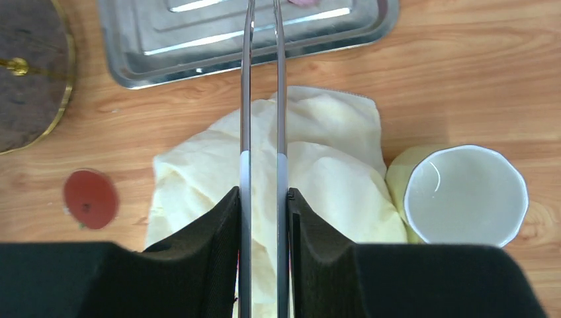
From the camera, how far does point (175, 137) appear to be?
360 mm

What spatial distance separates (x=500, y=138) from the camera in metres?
0.299

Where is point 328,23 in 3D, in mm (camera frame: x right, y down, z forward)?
(57, -149, 317)

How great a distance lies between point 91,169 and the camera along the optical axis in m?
0.383

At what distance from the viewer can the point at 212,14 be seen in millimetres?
338

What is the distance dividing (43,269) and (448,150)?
22.6 centimetres

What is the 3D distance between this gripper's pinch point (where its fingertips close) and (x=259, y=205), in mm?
98

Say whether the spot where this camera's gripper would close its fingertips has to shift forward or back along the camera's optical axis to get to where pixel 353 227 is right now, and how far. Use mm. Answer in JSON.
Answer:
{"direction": "forward", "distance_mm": 94}

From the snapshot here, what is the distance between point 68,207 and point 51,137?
0.328 feet

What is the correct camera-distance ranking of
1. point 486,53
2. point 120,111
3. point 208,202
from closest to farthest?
1. point 208,202
2. point 486,53
3. point 120,111

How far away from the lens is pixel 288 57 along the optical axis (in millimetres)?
321

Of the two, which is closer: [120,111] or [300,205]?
[300,205]

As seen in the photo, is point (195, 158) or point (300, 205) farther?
point (195, 158)

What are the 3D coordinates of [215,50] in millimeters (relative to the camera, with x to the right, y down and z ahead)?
(-75, -128, 340)

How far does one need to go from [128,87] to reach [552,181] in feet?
1.616

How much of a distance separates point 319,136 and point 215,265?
0.748ft

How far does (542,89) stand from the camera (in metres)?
0.289

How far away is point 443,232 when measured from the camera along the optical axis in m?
0.234

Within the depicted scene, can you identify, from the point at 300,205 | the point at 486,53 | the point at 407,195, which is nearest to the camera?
the point at 300,205

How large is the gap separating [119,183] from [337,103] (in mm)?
300

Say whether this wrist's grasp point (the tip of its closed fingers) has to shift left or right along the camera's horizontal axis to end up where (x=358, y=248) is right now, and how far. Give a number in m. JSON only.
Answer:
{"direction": "right", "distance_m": 0.016}

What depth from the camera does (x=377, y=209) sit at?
0.241 m

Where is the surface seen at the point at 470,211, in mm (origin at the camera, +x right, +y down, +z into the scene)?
(162, 45, 238)

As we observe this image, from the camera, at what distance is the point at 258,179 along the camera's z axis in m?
0.249

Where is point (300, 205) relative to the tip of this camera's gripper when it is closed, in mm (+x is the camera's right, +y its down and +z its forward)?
(15, 0, -34)

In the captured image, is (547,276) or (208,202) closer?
(208,202)

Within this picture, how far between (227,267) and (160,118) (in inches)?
12.13
